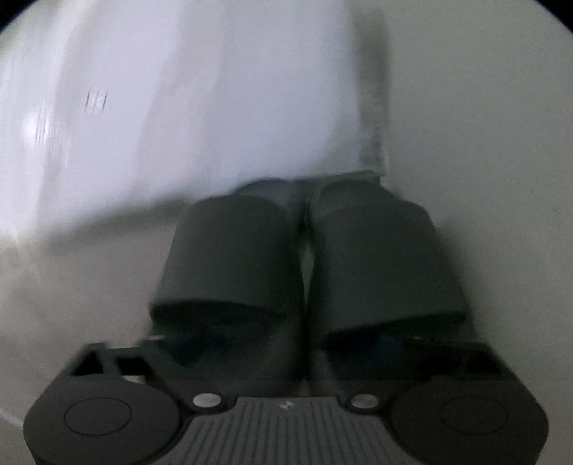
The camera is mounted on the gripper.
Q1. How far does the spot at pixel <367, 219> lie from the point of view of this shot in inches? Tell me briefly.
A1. I'd say 6.4 inches.

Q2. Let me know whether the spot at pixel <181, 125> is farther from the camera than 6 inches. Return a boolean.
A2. True

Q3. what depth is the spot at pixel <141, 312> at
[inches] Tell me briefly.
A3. Its depth is about 9.0 inches.

